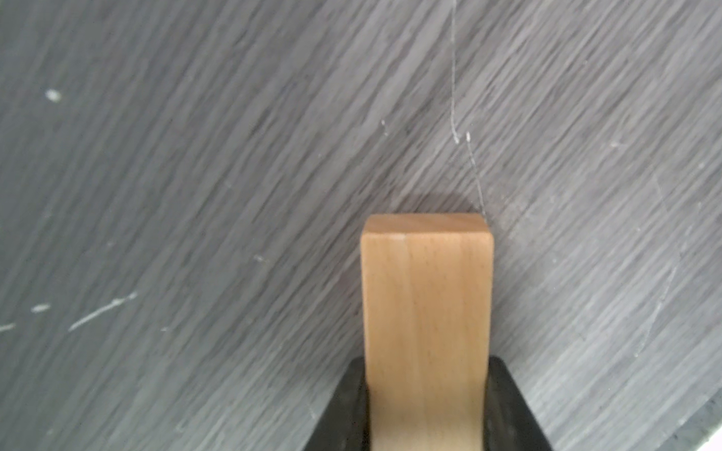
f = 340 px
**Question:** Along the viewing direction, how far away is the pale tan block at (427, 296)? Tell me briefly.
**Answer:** Depth: 7.4 cm.

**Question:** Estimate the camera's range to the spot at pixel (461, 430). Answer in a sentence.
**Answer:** The spot at pixel (461, 430) sits about 8.3 cm away.

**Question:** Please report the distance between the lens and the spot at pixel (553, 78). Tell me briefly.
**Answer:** Close to 7.2 cm.

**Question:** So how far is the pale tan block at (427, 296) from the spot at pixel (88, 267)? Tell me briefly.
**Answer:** Around 8.5 cm.

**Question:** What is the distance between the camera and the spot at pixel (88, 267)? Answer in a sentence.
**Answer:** The depth is 9.9 cm.

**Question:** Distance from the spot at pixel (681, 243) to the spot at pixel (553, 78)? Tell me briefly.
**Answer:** Straight line: 5.7 cm.

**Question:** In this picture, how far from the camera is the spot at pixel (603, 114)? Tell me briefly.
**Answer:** 7.3 cm from the camera.

